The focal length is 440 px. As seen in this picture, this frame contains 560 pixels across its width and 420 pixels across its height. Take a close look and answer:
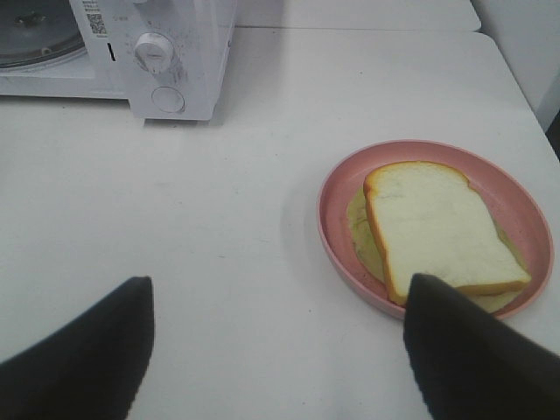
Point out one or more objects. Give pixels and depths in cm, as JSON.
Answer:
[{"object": "sandwich", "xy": [439, 227], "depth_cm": 37.4}]

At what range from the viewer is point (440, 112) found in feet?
1.823

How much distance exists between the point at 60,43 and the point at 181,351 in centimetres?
41.6

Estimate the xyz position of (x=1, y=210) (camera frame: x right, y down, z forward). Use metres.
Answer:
(-0.285, 0.018, 0.452)

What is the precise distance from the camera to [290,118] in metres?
0.548

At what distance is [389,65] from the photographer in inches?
24.60

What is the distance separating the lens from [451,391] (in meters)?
0.095

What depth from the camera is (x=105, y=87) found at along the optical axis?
49.7 cm

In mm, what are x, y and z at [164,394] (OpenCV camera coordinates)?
(-88, 152, 333)

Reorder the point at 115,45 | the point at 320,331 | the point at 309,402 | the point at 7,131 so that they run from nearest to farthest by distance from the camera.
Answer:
1. the point at 309,402
2. the point at 320,331
3. the point at 115,45
4. the point at 7,131

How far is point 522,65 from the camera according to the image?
0.591 metres

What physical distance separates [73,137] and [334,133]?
1.023 ft

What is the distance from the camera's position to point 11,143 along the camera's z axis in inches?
20.37

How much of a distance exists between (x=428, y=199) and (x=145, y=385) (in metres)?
0.280

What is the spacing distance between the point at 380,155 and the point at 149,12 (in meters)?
0.273

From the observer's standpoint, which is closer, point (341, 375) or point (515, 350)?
point (515, 350)

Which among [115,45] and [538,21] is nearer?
[115,45]

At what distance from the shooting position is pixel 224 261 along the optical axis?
41.1 centimetres
